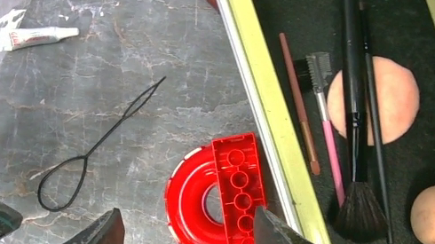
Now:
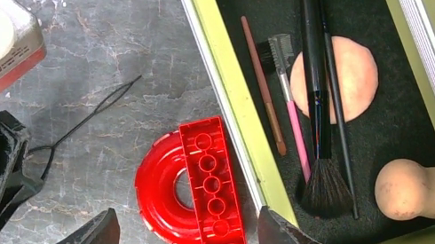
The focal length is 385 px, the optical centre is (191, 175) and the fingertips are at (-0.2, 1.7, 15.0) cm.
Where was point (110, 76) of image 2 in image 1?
[144, 86]
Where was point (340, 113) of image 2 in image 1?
[378, 135]
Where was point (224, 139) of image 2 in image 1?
[257, 156]
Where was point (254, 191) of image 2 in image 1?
[288, 212]
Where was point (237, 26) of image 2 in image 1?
[275, 42]
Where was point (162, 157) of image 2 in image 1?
[193, 170]
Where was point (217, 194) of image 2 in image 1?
[248, 211]
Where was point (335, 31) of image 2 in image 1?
[376, 51]
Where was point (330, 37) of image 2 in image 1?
[371, 57]
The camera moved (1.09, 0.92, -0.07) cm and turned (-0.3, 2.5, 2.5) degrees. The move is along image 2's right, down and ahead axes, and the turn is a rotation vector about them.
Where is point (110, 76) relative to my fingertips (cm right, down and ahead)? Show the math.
In image 1: (144, 86)
Lens distortion: small
With the camera's turn undone = (144, 86) rotated by (0.3, -2.5, -2.5) degrees = (123, 86)
Disparity in x = 123 - 110 = 13 px
Pixels from centre = 123 - 191 = -68 px
Depth = (focal length × move right - pixels from centre × move ahead) / disparity = (385 × 1.09 - (-68) × (-0.07)) / 13 = (419.65 - 4.76) / 13 = 414.89 / 13 = 31.9 cm
Right of the camera = (x - centre x) × depth / focal length = (110 - 191) × 31.9 / 385 = -6.7 cm
Down from the camera = (y - centre y) × depth / focal length = (76 - 175) × 31.9 / 385 = -8.2 cm
From the fingertips = (right, down, depth) - fingertips = (-6.7, -8.2, 31.9) - (-0.2, 1.7, 15.0) = (-6.5, -9.9, 16.9) cm
If I closed now, would that point be between the fingertips? no
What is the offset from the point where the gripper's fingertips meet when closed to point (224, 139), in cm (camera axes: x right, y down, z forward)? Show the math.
In image 1: (257, 156)
Lens distortion: small
With the camera's turn undone = (257, 156) rotated by (0.3, -2.5, -2.5) degrees = (239, 152)
Disparity in x = 239 - 224 = 15 px
Pixels from centre = 239 - 191 = 48 px
Depth = (focal length × move right - pixels from centre × move ahead) / disparity = (385 × 1.09 - 48 × (-0.07)) / 15 = (419.65 - (-3.36)) / 15 = 423.01 / 15 = 28.2 cm
Right of the camera = (x - centre x) × depth / focal length = (224 - 191) × 28.2 / 385 = 2.4 cm
Down from the camera = (y - centre y) × depth / focal length = (139 - 175) × 28.2 / 385 = -2.6 cm
From the fingertips = (right, down, depth) - fingertips = (2.4, -2.6, 28.2) - (-0.2, 1.7, 15.0) = (2.6, -4.3, 13.2) cm
If I closed now, would that point be between the fingertips? no
